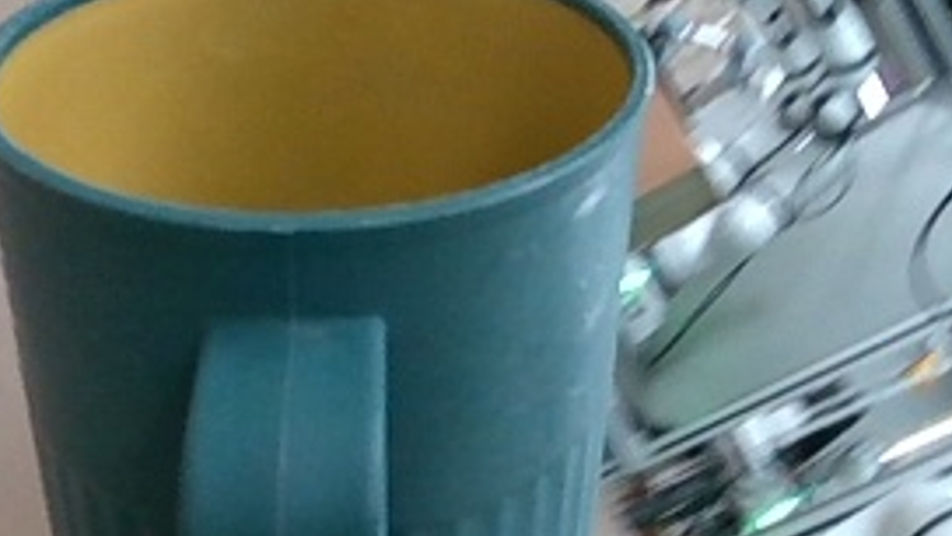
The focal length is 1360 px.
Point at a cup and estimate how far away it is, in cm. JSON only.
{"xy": [414, 134], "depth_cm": 18.1}
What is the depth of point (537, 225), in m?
0.124
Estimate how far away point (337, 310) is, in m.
0.120
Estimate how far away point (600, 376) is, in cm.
14.2
